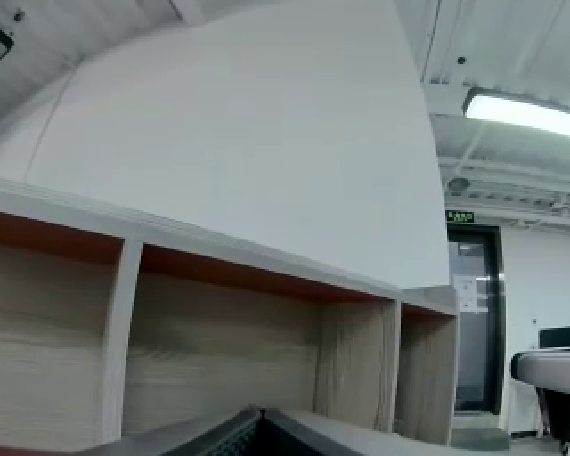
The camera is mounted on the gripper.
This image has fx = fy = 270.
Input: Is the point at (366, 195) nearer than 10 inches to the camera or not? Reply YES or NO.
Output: NO
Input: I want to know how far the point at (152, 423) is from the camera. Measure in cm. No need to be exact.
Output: 22
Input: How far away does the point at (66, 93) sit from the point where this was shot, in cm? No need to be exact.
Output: 137
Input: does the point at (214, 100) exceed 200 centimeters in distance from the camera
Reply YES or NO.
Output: NO
